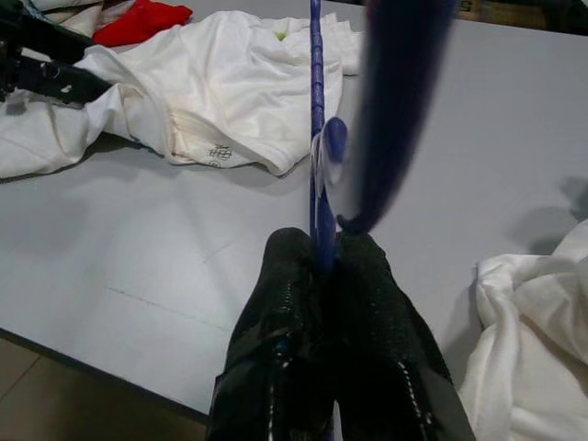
**Question:** Between the surface at x=149, y=155 and the surface at x=507, y=263, what's the distance in millimeters? Number only.
**Answer:** 290

**Question:** Give me the depth of the surface at x=68, y=214. Answer in millimeters. Number only.
**Answer:** 269

**Question:** Tell which is farther away: the surface at x=247, y=45 or the surface at x=65, y=356.
**Answer:** surface at x=247, y=45

**Question:** What depth would a depth sensor at the camera report for the surface at x=16, y=138 in millimeters? Number only.
**Answer:** 283

**Question:** Looking at this photo, what's the depth of the surface at x=507, y=263 in millimeters? Number only.
**Answer:** 238

**Question:** Check if the surface at x=149, y=155 is closer to camera than the surface at x=43, y=353. Write 1 for yes and 0 for no.
**Answer:** 0

